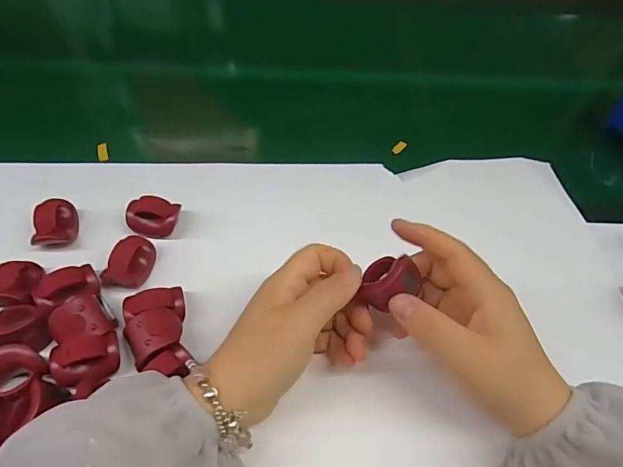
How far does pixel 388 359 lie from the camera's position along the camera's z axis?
0.998ft

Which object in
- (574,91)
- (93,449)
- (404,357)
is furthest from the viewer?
(574,91)

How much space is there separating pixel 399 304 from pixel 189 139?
145.8 cm

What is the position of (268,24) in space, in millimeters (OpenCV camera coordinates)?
(-134, -657, 1350)

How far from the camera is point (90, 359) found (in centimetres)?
27.7

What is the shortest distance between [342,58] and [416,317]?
51.64 inches

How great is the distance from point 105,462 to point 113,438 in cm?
1.0

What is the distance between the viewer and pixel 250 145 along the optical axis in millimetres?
1621

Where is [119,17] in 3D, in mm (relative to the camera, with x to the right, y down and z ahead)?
(-564, -632, 1259)

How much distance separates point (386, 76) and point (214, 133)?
0.643 metres

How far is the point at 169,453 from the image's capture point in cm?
20.6

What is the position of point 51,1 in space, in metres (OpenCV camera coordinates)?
(-0.763, -0.681, 1.260)

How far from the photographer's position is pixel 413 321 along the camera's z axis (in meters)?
0.260

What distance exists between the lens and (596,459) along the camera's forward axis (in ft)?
0.717

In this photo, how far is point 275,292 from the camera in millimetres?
261

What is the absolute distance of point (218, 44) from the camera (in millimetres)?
1383

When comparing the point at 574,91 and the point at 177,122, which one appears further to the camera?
the point at 177,122

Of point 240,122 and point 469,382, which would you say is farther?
point 240,122

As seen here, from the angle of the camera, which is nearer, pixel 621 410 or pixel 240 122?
pixel 621 410

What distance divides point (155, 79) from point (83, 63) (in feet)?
0.716

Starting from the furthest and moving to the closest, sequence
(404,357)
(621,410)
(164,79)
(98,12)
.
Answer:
(164,79) > (98,12) > (404,357) > (621,410)

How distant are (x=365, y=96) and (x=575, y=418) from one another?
4.430 feet

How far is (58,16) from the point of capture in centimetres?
128.6
